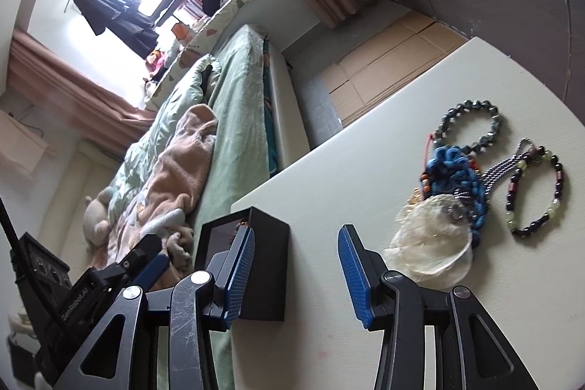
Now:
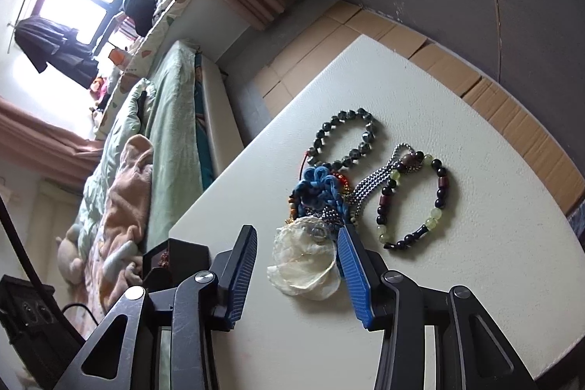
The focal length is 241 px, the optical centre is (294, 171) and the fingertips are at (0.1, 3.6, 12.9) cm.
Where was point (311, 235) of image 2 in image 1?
[448, 215]
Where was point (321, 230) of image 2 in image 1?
[457, 210]
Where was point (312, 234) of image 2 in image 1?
[449, 214]
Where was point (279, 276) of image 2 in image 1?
[400, 260]
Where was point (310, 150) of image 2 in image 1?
[435, 132]
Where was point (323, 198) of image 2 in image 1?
[455, 179]
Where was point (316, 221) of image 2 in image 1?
[453, 200]
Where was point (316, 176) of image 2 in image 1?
[449, 157]
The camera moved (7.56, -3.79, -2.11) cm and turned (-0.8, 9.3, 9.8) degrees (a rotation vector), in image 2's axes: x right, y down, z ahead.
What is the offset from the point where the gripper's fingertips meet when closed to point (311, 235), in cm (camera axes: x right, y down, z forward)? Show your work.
Same point in image 1: (448, 215)
Lens distortion: too large to triangulate
Depth by eye ≈ 18.4 cm
Right of the camera ≈ 1.3 cm
Down from the camera ≈ 5.1 cm
Offset = (right, down, depth) - fingertips = (1.3, 5.1, 18.4) - (0.1, 3.6, 12.9) = (1.2, 1.5, 5.5) cm
Would the fingertips close on that exact spot? no
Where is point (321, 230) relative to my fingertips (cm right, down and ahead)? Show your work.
Same point in image 1: (457, 210)
Lens distortion: too large to triangulate
Depth by eye ≈ 18.3 cm
Right of the camera = (x - centre x) · depth / focal length = (321 - 294) · 18.3 / 241 = 2.1 cm
Down from the camera = (y - centre y) · depth / focal length = (230 - 171) · 18.3 / 241 = 4.5 cm
Offset = (right, down, depth) - fingertips = (2.1, 4.5, 18.3) - (0.1, 3.6, 12.9) = (2.0, 0.9, 5.4) cm
Would the fingertips close on that exact spot? no
